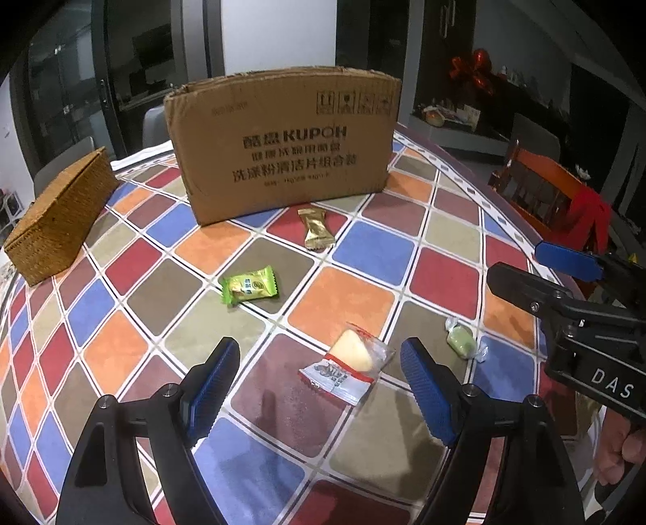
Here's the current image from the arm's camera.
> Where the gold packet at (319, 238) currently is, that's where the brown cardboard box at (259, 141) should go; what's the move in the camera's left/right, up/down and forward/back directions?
2.2 in to the right, 3.5 in down and 1.3 in forward
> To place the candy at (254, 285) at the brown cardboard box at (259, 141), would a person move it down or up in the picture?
up
